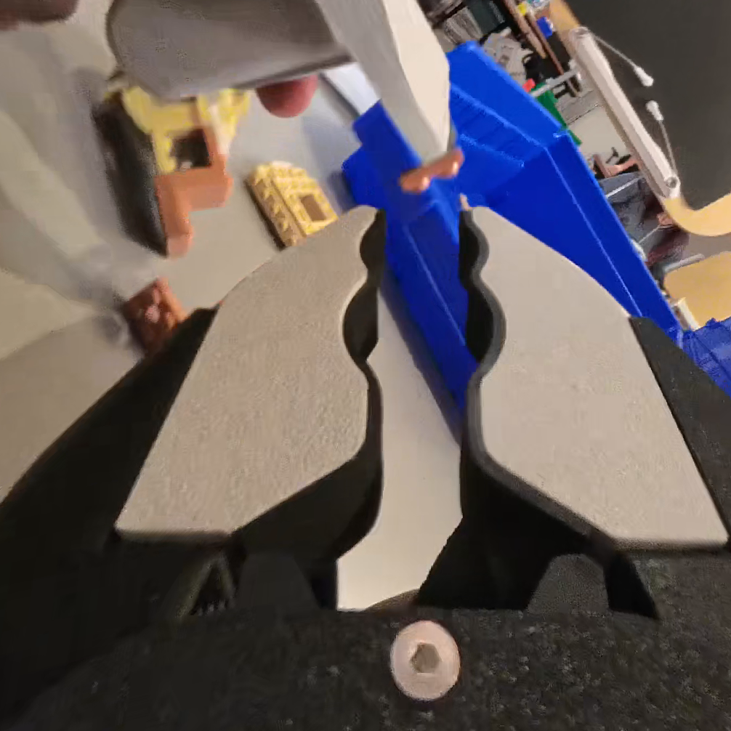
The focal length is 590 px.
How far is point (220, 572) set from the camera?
0.226 feet

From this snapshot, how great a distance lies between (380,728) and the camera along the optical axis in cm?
5.3

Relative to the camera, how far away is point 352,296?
9.8 centimetres

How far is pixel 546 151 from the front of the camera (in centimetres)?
51.2

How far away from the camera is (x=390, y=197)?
30.0cm

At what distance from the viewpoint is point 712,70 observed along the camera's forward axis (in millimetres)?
544

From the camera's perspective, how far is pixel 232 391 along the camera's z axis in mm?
84

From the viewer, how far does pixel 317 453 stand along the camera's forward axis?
76 mm

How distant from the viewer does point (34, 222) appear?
0.17m
